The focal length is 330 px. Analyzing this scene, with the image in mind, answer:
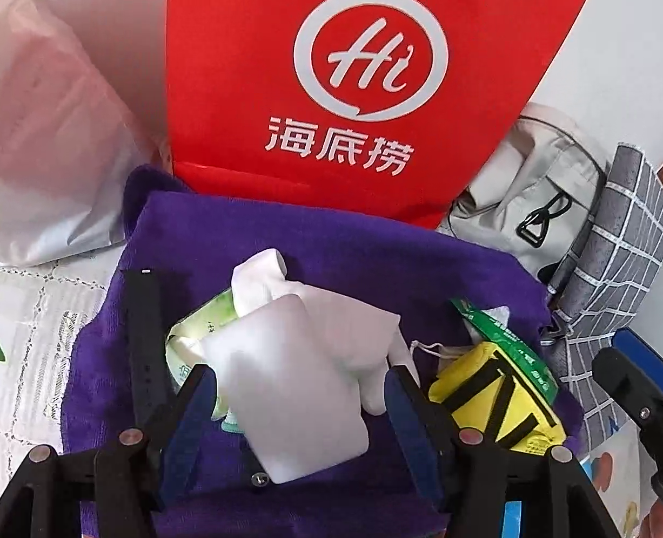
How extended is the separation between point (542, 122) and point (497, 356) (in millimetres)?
192

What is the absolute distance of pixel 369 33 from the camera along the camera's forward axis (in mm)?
139

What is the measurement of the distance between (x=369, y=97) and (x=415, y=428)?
0.17 metres

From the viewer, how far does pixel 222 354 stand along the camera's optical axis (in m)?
0.14

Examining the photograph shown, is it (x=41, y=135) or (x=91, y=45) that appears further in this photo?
(x=91, y=45)

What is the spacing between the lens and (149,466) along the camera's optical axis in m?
0.06

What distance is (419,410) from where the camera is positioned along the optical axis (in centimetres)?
8.5

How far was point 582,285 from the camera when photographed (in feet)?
0.78

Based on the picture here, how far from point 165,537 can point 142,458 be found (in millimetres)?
91

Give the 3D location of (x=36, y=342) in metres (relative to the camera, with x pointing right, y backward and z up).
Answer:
(-0.198, -0.154, -0.048)

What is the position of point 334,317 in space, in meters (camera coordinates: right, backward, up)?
(0.002, -0.199, -0.029)

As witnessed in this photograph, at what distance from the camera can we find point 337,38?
0.14m

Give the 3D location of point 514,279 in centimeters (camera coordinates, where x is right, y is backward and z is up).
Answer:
(17.1, -27.8, -0.8)

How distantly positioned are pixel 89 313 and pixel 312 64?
21.0 cm

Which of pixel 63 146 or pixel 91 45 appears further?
pixel 91 45

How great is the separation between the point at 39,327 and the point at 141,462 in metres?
0.18

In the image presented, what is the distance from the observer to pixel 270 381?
13.8 centimetres

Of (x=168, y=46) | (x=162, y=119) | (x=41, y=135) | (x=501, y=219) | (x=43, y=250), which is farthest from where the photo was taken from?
(x=501, y=219)

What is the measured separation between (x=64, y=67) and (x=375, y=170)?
8.24 inches

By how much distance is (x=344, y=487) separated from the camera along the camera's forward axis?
16.9 cm

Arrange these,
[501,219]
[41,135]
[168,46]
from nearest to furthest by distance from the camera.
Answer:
1. [41,135]
2. [168,46]
3. [501,219]

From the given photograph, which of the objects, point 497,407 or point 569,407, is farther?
point 569,407

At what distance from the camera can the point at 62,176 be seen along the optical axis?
140 mm
